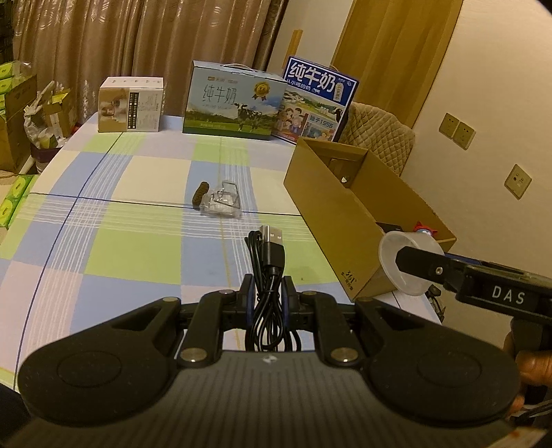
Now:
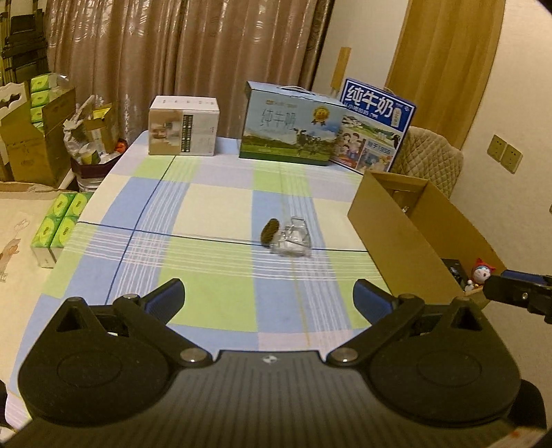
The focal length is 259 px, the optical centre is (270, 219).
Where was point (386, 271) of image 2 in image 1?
[319, 233]
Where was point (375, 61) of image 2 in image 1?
[323, 41]
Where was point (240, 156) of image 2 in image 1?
[183, 131]
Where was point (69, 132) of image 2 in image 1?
[29, 117]
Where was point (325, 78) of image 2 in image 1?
[278, 60]
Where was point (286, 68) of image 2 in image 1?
[241, 51]
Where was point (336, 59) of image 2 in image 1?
[289, 42]
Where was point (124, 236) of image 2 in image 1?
[68, 203]
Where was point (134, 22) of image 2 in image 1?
[97, 9]
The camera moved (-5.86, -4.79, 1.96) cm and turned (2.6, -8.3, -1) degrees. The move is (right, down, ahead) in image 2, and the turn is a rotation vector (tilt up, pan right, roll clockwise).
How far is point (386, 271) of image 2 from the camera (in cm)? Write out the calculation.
Match in image 1: (319, 233)
Lens distortion: too large to triangulate
Estimated depth ≈ 44.2 cm
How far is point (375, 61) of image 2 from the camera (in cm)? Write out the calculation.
Match in image 1: (323, 41)
Lens distortion: too large to triangulate
Estimated depth ≈ 75.2 cm
